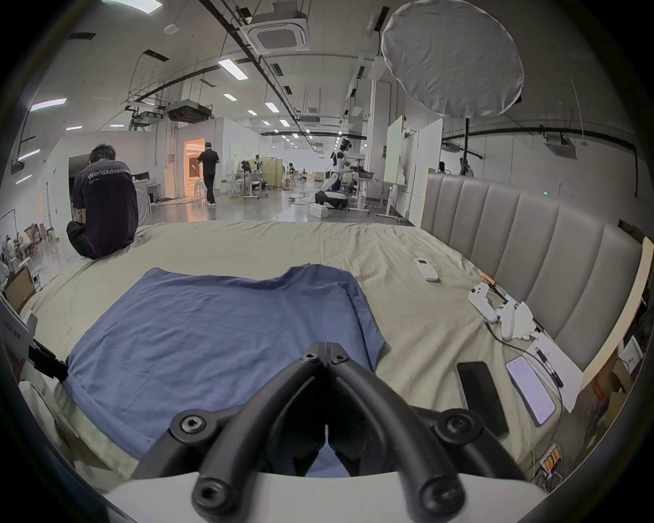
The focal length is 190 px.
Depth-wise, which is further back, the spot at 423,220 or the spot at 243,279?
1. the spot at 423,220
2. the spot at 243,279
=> 1.
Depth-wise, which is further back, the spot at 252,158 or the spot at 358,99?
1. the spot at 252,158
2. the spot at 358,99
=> 1.
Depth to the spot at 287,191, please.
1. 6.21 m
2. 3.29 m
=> 1.
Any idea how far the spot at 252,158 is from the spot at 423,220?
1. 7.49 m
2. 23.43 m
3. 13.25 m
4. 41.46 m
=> 1.
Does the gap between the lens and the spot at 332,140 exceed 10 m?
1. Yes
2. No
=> 2.
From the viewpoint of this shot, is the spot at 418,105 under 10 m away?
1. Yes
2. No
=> 1.
